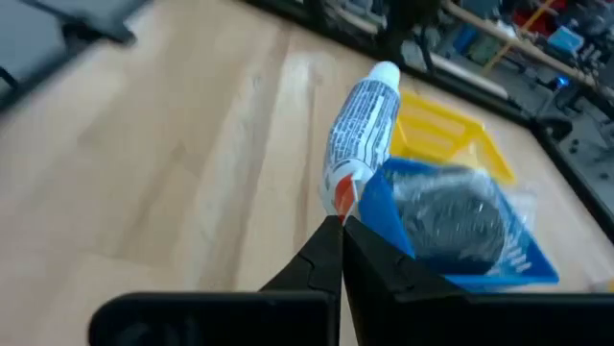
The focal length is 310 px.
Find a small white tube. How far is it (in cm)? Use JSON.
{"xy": [360, 135], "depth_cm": 11.5}
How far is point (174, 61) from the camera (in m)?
0.333
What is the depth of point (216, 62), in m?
0.364
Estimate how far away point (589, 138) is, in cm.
352.2
